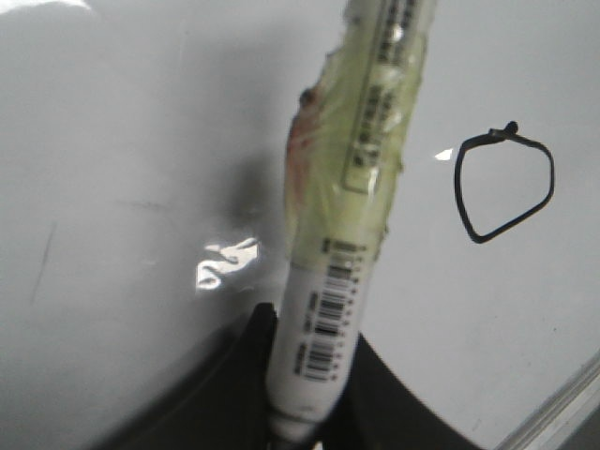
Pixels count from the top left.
dist the marker located at 352,207 to the spot at pixel 315,331 (cm)?
Answer:
about 2.0 centimetres
dist the spot at pixel 133,288 to the spot at pixel 519,416 (cm)?
Answer:
about 16.3 centimetres
dist the spot at pixel 458,160 to the spot at pixel 494,186 (cm)?
Answer:
about 2.2 centimetres
dist the spot at pixel 47,251 to the spot at pixel 468,57 (cm)?
Answer:
about 14.2 centimetres
How much distance separates the camera from the marker located at 352,207 (cm)?
Answer:
about 7.0 centimetres
